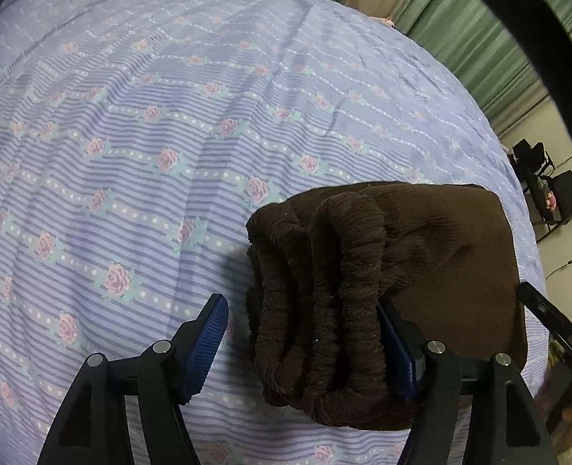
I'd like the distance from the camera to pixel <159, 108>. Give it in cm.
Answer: around 20.0 cm
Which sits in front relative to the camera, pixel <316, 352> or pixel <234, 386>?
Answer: pixel <316, 352>
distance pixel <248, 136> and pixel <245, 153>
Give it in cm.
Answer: around 2.0 cm
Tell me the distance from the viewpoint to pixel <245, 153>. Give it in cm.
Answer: around 20.6 cm
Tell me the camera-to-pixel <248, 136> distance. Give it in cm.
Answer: around 21.4 cm
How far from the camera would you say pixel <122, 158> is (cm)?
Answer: around 17.2 cm
